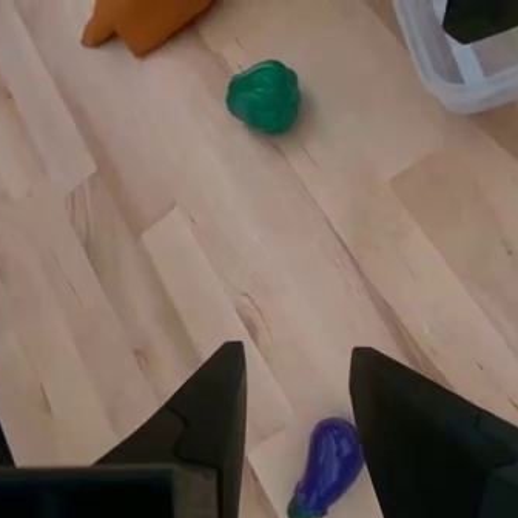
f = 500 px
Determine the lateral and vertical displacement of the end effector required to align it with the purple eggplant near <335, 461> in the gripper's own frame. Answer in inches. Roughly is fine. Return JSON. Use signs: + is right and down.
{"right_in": 2, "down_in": 6}
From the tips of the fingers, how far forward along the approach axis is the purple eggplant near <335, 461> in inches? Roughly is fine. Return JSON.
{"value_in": 6}
